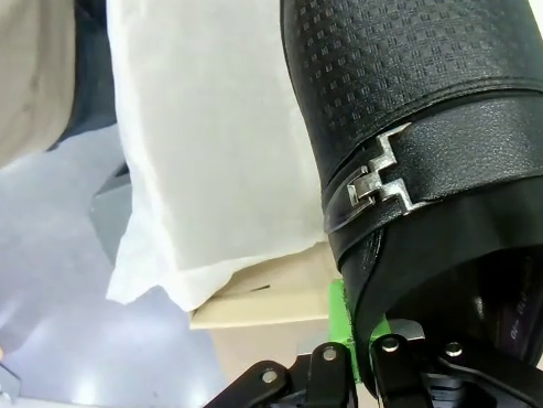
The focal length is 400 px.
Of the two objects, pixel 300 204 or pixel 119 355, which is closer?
pixel 300 204

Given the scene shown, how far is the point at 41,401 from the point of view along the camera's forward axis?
188.5 cm

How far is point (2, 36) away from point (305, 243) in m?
0.355

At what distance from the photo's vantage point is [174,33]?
0.240 meters

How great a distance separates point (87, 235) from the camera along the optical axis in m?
1.437

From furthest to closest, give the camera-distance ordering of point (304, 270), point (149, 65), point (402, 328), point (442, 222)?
point (304, 270)
point (149, 65)
point (402, 328)
point (442, 222)

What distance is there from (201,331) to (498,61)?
1.617 m

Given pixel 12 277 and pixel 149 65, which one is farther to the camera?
pixel 12 277

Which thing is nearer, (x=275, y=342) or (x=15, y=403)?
(x=275, y=342)

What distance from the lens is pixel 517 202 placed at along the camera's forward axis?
0.087 m

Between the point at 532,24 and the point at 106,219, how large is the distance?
100.0 cm

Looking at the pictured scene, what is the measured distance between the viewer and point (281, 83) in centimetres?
33.2

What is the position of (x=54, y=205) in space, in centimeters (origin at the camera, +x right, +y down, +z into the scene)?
(-84.5, 0.7, 140.1)

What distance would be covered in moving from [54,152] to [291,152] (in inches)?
50.25

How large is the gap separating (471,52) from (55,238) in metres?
1.660

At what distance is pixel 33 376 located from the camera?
1.823m

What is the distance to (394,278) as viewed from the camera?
10.6 centimetres

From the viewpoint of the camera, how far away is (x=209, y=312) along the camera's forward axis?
0.288m

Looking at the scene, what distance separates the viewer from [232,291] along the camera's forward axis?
311mm

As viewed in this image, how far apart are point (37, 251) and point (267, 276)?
5.039ft

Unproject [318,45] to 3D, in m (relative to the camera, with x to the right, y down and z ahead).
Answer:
(0.015, -0.050, 0.119)

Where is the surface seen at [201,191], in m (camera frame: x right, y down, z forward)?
(-0.049, -0.009, 0.274)

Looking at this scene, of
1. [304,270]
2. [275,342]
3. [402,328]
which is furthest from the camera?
[275,342]
